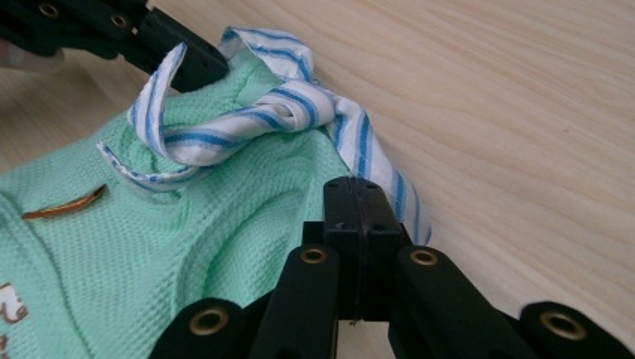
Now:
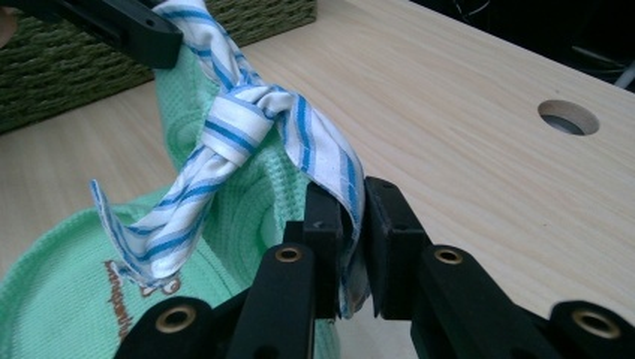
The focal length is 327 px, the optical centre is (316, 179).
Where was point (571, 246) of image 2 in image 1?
[608, 157]
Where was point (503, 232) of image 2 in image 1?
[510, 150]
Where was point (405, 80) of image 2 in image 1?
out of view
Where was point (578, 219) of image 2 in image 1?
[620, 116]
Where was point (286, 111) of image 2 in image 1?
moved
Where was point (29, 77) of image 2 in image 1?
out of view
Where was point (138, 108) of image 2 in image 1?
hidden
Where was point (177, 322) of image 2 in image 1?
on the gripper
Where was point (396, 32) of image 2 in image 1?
out of view
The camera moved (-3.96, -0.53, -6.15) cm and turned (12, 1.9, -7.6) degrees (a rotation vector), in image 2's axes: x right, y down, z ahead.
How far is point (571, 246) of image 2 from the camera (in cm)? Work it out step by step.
Same point in image 1: (608, 157)
Lens distortion: small
Without the rotation = (608, 157) rotated by (-12, -1.9, 7.6) degrees = (590, 263)
Disparity in x = 590 - 571 = 19 px
Pixels from centre = 590 - 316 = 274 px
Depth = (focal length * move right - pixels from centre * move ahead) / disparity = (327 * (-3.96) - 274 * (-6.15)) / 19 = (-1294.92 - (-1685.1)) / 19 = 390.18 / 19 = 20.5 cm
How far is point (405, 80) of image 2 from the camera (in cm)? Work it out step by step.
Same point in image 1: out of view, so can't triangulate
Depth ≈ 32.4 cm
